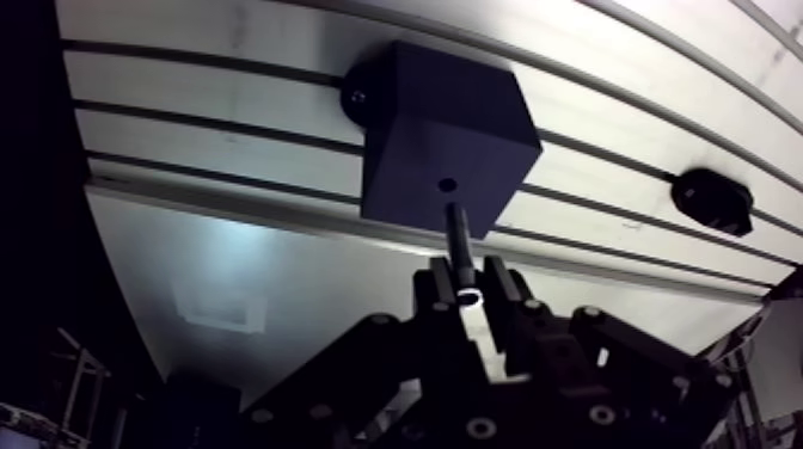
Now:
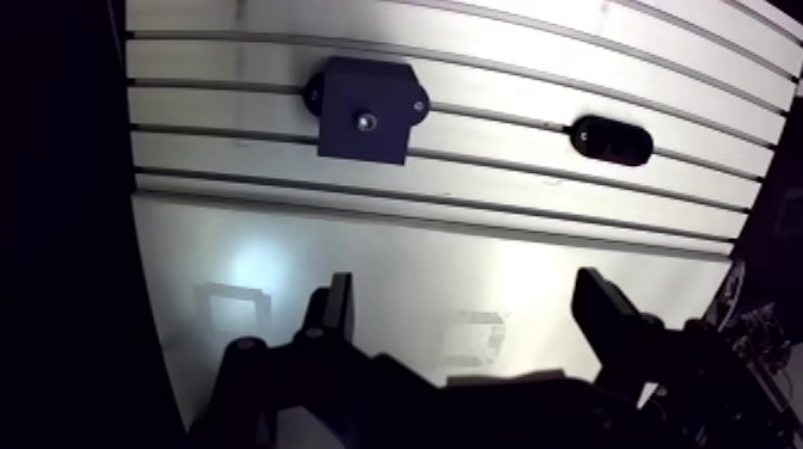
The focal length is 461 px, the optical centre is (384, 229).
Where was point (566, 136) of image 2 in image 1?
[668, 184]
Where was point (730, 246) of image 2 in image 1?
[766, 290]
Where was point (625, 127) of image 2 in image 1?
[734, 186]
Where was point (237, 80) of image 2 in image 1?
[232, 55]
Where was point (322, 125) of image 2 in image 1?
[372, 183]
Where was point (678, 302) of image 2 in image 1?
[700, 332]
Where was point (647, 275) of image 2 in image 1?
[683, 311]
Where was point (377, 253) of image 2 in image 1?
[404, 274]
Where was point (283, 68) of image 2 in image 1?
[311, 45]
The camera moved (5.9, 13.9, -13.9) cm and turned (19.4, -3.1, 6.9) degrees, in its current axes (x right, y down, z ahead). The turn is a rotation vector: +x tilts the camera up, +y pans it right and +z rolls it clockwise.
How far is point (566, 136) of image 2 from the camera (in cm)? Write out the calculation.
In image 1: (668, 184)
Lens distortion: too large to triangulate
Estimated depth ≈ 44.5 cm
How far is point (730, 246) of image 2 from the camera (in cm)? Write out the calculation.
In image 1: (766, 290)
Lens distortion: too large to triangulate
Estimated depth ≈ 52.5 cm
